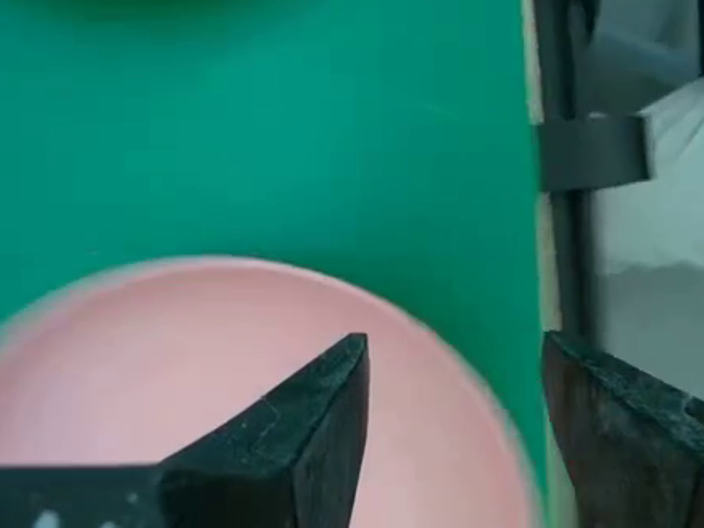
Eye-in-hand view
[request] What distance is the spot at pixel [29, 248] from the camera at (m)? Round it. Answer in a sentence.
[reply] The distance between the lens and the spot at pixel [29, 248] is 0.19 m.
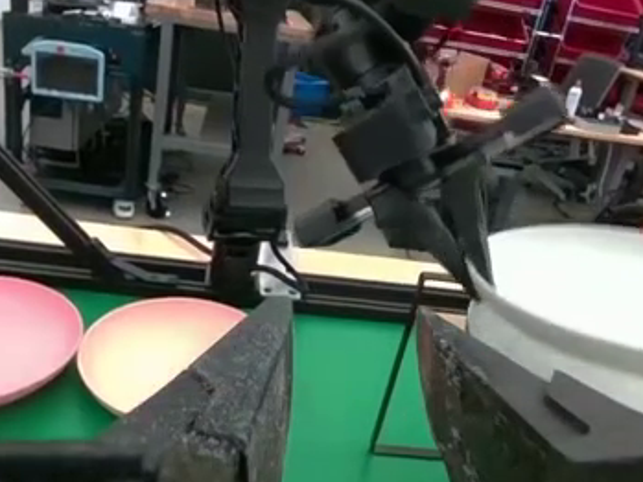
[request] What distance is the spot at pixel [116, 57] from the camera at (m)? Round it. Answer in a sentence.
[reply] The distance between the lens and the spot at pixel [116, 57] is 2.36 m.
